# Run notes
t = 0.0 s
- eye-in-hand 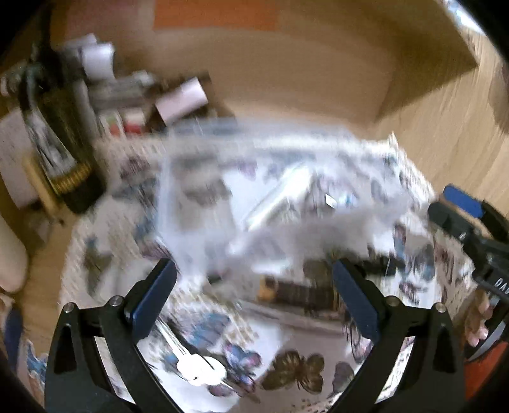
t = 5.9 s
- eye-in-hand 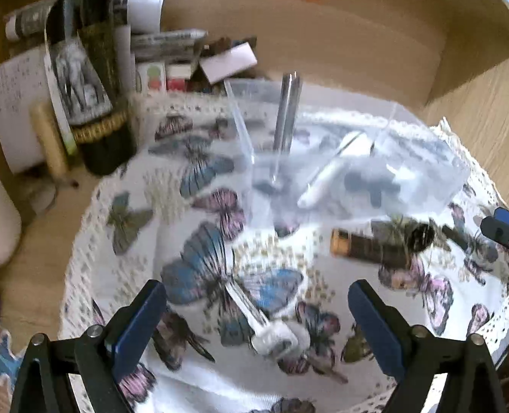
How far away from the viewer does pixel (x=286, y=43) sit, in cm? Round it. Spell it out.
Thirty-two centimetres.
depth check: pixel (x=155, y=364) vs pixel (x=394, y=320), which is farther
Pixel (x=155, y=364).
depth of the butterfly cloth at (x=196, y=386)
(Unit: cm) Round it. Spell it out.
Ten centimetres.
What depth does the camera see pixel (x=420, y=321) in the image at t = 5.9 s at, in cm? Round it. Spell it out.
Fourteen centimetres.
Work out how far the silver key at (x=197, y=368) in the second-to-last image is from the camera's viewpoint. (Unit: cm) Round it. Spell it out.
Eleven centimetres.
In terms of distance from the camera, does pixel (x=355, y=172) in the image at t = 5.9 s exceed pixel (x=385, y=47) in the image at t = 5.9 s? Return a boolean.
False
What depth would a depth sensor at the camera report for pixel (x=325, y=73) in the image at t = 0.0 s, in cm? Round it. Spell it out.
Thirty-one centimetres.
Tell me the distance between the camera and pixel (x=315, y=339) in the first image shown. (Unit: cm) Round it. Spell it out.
Fourteen centimetres.
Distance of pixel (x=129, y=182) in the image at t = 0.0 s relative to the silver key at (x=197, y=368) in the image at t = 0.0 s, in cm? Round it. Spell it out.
Twenty-two centimetres.
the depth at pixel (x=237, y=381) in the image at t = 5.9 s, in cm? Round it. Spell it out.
Eleven centimetres.
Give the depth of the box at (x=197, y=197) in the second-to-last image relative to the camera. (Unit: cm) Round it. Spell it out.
Twenty-three centimetres.
